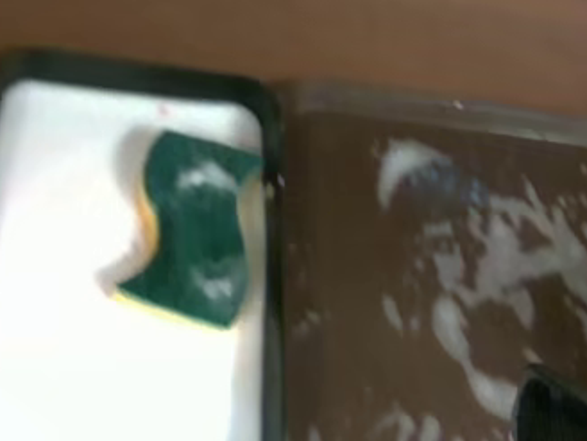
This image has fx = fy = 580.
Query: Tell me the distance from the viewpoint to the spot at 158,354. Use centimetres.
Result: About 32.2 cm.
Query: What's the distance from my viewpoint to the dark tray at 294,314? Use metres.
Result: About 0.362 m.
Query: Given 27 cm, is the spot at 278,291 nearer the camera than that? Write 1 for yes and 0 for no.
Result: 0
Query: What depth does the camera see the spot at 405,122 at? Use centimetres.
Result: About 45.6 cm.
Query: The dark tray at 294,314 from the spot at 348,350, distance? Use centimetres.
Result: About 3.9 cm.
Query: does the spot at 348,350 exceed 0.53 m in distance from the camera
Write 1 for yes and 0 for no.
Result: 0
